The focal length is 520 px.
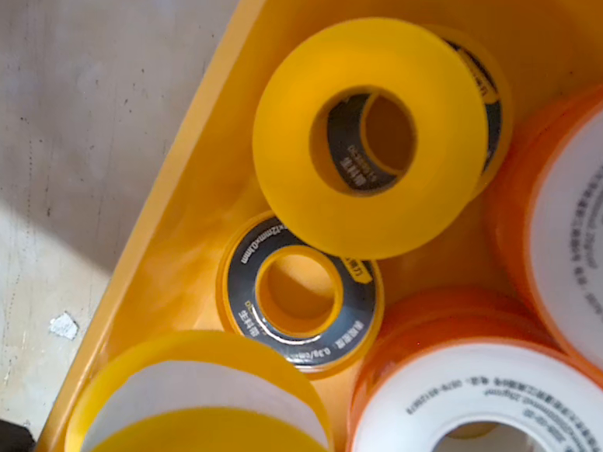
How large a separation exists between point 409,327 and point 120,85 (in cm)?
13.3

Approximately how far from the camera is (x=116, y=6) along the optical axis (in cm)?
19.1

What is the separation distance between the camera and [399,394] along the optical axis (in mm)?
146

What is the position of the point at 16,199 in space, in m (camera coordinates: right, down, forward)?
(-0.122, -0.011, 0.206)

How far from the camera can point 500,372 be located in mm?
141

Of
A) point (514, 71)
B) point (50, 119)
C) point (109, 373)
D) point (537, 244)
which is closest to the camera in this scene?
point (109, 373)

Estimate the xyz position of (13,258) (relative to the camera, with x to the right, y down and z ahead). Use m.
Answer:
(-0.126, 0.013, 0.210)

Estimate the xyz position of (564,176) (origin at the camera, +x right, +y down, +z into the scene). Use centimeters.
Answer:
(5.9, -1.1, 13.4)

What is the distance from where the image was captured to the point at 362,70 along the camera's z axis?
0.143m

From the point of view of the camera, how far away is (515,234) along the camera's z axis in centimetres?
14.3

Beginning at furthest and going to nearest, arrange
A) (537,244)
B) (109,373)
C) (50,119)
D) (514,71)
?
(50,119), (514,71), (537,244), (109,373)

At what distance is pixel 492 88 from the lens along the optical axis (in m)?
0.162

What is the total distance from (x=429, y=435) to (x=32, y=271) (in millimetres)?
166

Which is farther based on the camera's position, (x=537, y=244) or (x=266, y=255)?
(x=266, y=255)

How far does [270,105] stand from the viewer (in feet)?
0.476

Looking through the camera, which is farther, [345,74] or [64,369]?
[64,369]

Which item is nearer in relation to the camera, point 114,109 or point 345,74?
point 345,74

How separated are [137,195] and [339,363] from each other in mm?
97

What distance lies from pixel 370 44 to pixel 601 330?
0.276 ft

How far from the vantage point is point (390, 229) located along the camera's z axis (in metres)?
0.146

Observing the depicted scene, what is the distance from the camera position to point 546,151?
0.137 m

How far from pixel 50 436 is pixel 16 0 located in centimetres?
15.8

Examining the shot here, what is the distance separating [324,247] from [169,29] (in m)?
0.102
